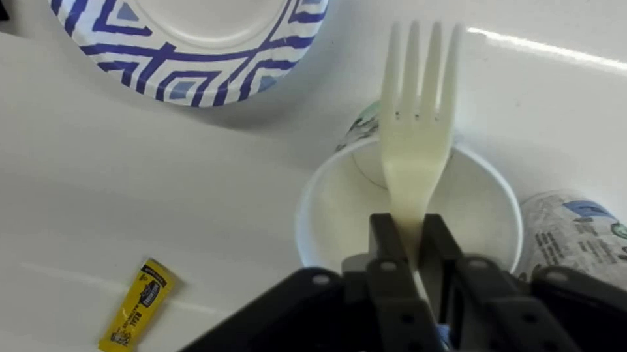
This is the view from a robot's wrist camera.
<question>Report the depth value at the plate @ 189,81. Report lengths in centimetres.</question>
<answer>About 25.8 cm.</answer>
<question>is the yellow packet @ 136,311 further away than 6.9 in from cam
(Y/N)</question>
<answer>Y.</answer>
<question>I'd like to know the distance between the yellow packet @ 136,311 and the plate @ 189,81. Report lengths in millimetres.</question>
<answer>About 202 mm.</answer>
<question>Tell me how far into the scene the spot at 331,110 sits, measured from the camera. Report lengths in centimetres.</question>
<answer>About 28.6 cm.</answer>
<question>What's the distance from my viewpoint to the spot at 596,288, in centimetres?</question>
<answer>About 11.4 cm.</answer>
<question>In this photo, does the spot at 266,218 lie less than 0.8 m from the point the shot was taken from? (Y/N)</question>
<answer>Y.</answer>
